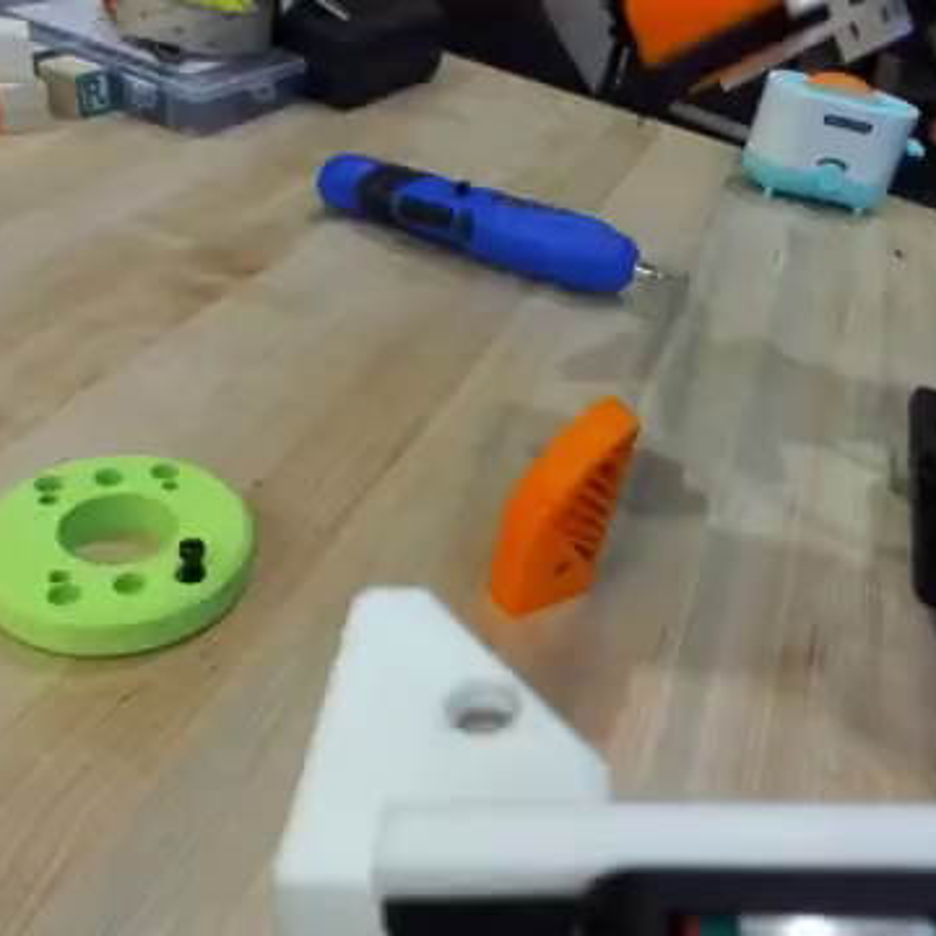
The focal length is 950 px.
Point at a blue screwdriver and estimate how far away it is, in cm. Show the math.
Position in the image: (531, 237)
Edges: (477, 258), (497, 193)
Apparent size = √((497 − 477)² + (258 − 193)²) = 68 px
True size ≈ 4.1 cm
Distance from the camera = focal length × true size ÷ apparent size = 950 × 4.1 ÷ 68 = 57.3 cm
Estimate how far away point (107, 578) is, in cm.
31.6
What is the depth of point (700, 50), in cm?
31.5
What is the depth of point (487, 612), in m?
0.370
